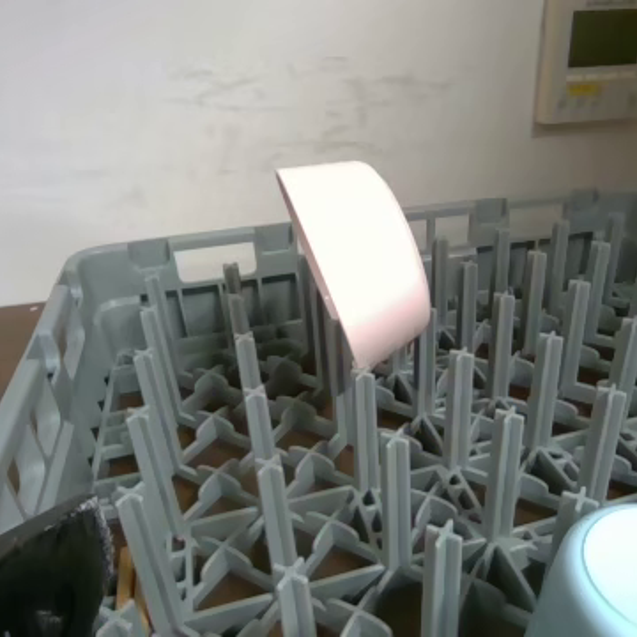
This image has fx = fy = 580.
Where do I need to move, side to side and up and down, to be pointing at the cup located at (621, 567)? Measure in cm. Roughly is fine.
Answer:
7 to the right / 7 down
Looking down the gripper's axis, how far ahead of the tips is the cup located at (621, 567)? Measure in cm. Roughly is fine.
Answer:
5
